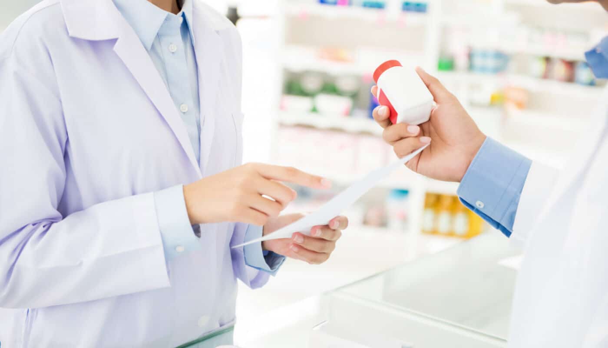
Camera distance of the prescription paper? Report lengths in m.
roughly 0.913 m
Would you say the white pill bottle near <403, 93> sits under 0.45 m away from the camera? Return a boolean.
false
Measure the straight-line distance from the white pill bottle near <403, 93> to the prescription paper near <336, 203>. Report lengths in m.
roughly 0.190 m
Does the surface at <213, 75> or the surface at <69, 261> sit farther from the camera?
the surface at <213, 75>
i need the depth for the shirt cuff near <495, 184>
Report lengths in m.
roughly 1.129 m
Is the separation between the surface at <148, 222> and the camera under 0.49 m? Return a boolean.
false
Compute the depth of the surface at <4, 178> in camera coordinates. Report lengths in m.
roughly 0.938 m
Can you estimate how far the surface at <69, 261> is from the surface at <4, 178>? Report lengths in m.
roughly 0.110 m
